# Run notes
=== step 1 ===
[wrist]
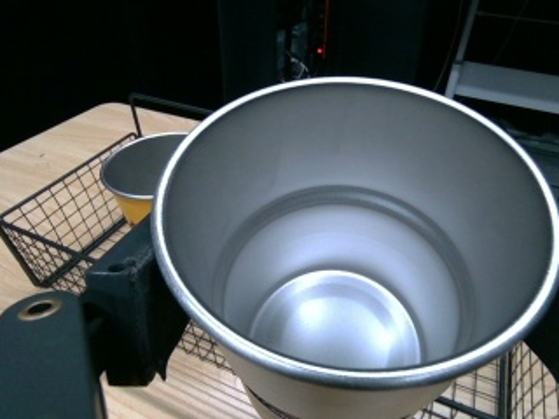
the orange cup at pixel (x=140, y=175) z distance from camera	30.7 cm
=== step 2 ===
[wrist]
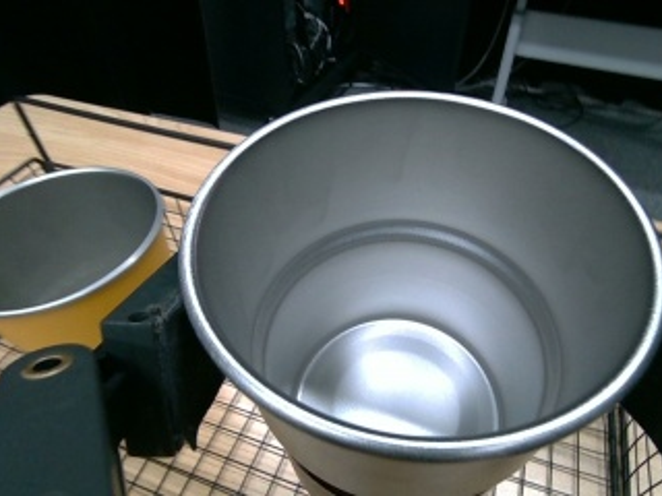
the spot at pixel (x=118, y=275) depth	17.2 cm
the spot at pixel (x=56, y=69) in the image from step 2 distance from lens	114.3 cm
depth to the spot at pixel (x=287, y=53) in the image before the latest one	180.0 cm
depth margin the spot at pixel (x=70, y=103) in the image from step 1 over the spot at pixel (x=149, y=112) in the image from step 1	66.4 cm
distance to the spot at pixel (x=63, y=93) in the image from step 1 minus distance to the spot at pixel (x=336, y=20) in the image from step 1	-31.3 cm
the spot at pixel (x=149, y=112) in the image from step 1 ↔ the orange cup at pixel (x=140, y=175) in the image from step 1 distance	32.8 cm
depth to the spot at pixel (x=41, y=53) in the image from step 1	114.4 cm
